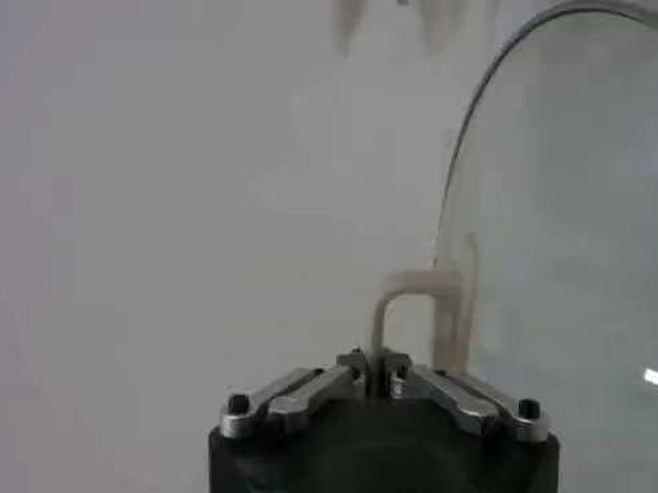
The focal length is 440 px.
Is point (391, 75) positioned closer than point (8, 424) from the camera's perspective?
Yes

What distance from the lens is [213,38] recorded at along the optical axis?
562 mm

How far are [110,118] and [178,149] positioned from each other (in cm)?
9.6

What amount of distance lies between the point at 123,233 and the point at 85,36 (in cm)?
25.4

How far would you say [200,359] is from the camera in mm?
618

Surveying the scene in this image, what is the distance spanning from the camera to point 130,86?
581 millimetres

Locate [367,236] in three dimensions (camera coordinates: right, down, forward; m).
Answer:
(0.054, -0.014, 0.604)

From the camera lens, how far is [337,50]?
0.56 meters

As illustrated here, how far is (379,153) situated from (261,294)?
9.73 inches

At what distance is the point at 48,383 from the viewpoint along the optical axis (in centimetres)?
64.6

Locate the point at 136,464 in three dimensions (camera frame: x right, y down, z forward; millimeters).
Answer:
(-275, 311, 641)

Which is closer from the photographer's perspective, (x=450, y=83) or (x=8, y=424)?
(x=450, y=83)

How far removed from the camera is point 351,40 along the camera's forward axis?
1.814ft

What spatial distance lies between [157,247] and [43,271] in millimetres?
168

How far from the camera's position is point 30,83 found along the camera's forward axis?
58.7 cm

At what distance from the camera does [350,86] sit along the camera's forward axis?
1.854 feet

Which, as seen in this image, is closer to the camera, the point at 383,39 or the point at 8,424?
the point at 383,39

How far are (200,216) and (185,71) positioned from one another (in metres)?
0.19

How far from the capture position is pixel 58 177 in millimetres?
601

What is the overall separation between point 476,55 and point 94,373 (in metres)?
0.67

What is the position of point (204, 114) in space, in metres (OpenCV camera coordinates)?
(-0.161, -0.171, 0.582)
